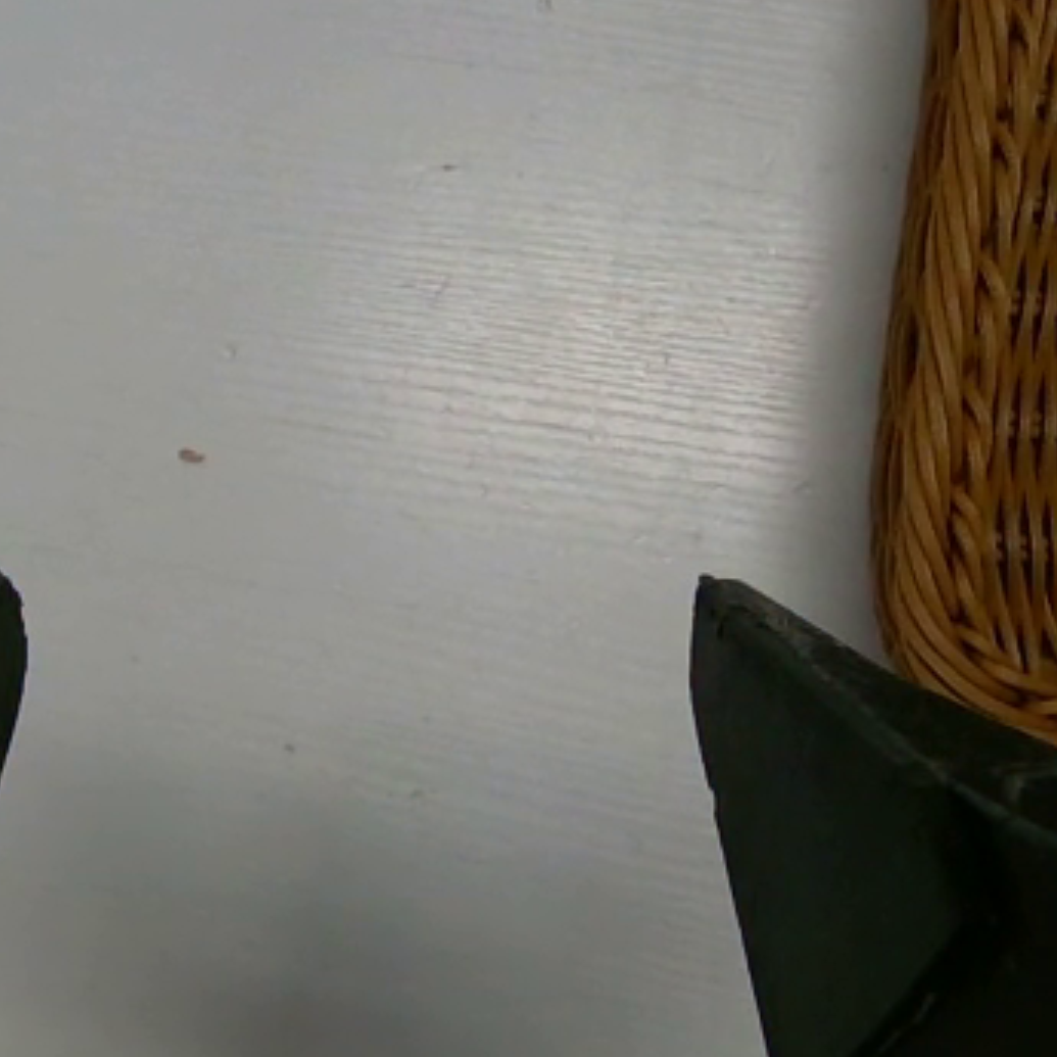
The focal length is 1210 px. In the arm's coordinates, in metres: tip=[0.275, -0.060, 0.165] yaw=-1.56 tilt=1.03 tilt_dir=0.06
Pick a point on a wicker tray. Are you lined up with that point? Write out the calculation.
Wicker tray: pixel (1034, 503)
Going straight down, the gripper lands at: (423, 624)
Offset right in the picture ~ 0.143 m
Offset up in the picture ~ 0.028 m
Picture right, in the arm's axes = (cos(yaw), sin(yaw)) = (cos(-1.56), sin(-1.56)) = (0.011, -1.000)
Picture up, in the arm's axes = (-sin(yaw), cos(yaw)) = (1.000, 0.011)
Move = offset right * picture right + offset up * picture up = 0.143 * (0.011, -1.000) + 0.028 * (1.000, 0.011) = (0.030, -0.143) m
New position = tip + move = (0.275, -0.060) + (0.030, -0.143) = (0.305, -0.203) m
Distance to move = sqrt(0.030**2 + (-0.143)**2) = 0.146 m
Lined up (within 0.02 m)? 0.146 >= 0.02, so no
